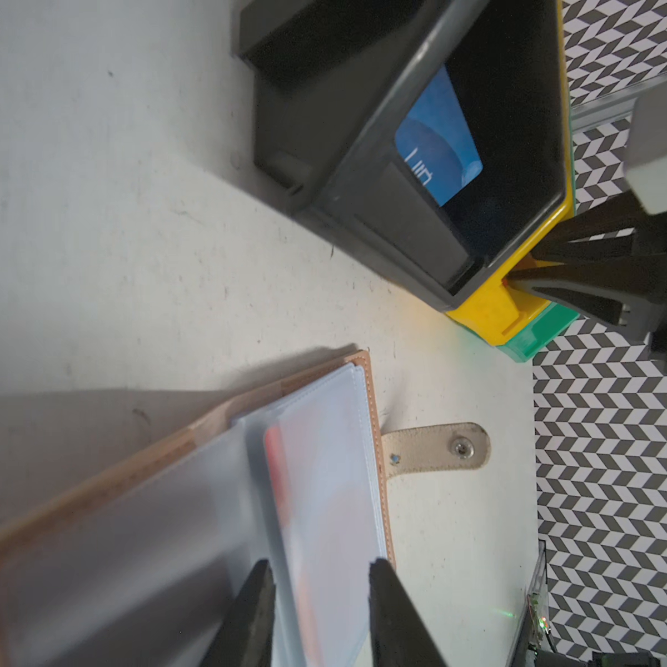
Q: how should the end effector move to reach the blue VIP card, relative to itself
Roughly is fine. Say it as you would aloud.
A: Five centimetres to the right, nine centimetres up, nine centimetres forward.
